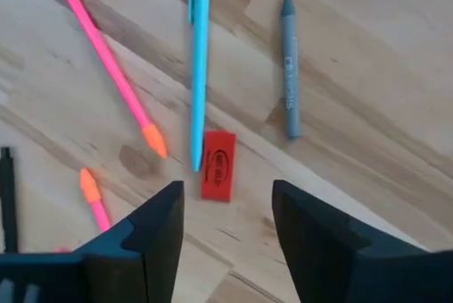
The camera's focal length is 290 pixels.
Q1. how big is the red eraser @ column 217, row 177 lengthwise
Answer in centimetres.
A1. roughly 5.0 centimetres

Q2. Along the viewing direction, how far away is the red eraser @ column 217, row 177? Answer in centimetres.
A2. roughly 20.0 centimetres

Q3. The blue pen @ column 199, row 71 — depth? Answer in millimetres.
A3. roughly 187 millimetres

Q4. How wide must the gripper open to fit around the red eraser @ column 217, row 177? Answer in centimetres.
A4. roughly 2.1 centimetres

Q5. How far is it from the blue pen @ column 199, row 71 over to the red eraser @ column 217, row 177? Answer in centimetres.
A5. roughly 7.2 centimetres

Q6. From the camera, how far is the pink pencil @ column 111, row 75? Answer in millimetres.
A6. roughly 197 millimetres

